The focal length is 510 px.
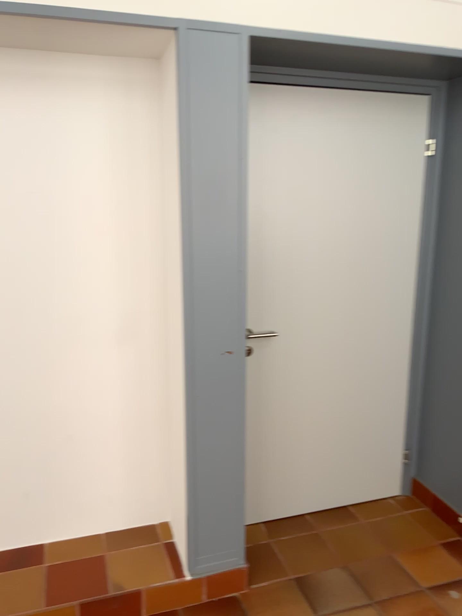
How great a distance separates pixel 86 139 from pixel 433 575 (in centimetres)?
236

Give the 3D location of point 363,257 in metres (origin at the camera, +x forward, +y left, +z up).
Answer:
(2.52, -0.66, 0.22)

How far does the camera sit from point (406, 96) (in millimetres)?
2406

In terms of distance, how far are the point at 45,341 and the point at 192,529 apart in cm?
97

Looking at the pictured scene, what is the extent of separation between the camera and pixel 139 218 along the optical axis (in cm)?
215

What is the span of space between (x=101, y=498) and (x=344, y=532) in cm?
119

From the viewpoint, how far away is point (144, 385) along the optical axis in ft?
7.51

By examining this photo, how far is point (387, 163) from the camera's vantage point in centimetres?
246

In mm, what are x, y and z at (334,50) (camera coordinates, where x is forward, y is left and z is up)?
(1941, -398, 954)

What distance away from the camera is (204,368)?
6.36ft

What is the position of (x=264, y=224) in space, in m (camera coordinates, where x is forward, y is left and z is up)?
(2.33, -0.16, 0.35)

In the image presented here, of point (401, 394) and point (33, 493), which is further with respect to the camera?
point (401, 394)

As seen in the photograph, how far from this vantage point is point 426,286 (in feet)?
8.48

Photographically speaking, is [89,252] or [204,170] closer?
[204,170]

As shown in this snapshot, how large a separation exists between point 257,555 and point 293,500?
40 cm

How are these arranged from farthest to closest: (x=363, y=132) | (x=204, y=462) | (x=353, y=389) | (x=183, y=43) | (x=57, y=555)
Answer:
(x=353, y=389) → (x=363, y=132) → (x=57, y=555) → (x=204, y=462) → (x=183, y=43)

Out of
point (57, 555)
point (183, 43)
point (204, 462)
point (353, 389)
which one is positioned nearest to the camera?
point (183, 43)

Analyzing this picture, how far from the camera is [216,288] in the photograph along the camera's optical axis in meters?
1.92

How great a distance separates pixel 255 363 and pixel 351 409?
63 centimetres

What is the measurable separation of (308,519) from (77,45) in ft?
7.81

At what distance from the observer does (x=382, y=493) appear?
2832 mm

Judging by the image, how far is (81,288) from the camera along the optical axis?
212 centimetres

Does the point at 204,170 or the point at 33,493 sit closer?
the point at 204,170
